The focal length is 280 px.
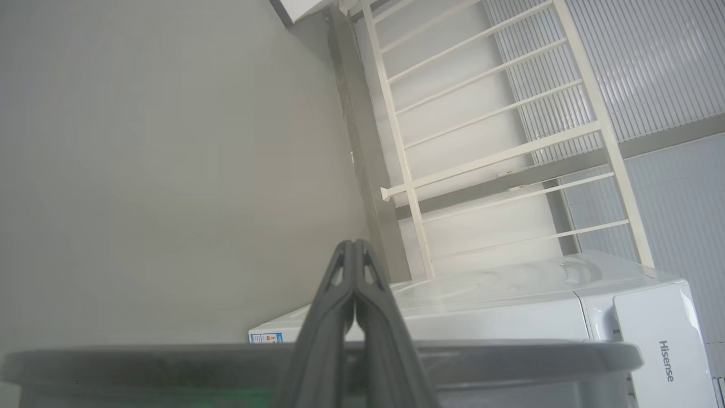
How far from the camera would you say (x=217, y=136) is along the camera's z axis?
74.5 centimetres

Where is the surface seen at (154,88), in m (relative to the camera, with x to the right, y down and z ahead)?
(-0.488, -0.256, 0.634)

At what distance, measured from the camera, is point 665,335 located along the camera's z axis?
295mm

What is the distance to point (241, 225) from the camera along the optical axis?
724mm

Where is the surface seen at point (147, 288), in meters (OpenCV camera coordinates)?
(-0.402, 0.171, 0.506)

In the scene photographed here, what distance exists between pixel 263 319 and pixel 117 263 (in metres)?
0.342

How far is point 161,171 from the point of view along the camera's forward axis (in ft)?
1.948

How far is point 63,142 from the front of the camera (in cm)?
46.1

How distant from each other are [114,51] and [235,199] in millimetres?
416

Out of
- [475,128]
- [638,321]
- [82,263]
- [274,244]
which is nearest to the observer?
[638,321]

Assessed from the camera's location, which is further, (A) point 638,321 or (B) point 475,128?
(B) point 475,128

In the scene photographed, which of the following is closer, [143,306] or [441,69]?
[143,306]

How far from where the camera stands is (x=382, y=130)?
4.373 feet

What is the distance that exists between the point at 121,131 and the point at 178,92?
0.192 metres

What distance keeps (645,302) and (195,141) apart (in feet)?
2.877

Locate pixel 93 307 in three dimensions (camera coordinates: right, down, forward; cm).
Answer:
(-43.9, 18.0, 43.1)

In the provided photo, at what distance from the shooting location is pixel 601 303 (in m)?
0.322

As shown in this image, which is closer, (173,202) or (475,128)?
(173,202)

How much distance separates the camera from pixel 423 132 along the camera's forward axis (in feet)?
3.812

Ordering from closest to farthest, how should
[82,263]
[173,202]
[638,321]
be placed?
[638,321] → [82,263] → [173,202]

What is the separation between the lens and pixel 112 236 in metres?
0.485

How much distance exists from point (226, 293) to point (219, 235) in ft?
0.451

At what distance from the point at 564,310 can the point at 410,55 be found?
3.771 ft
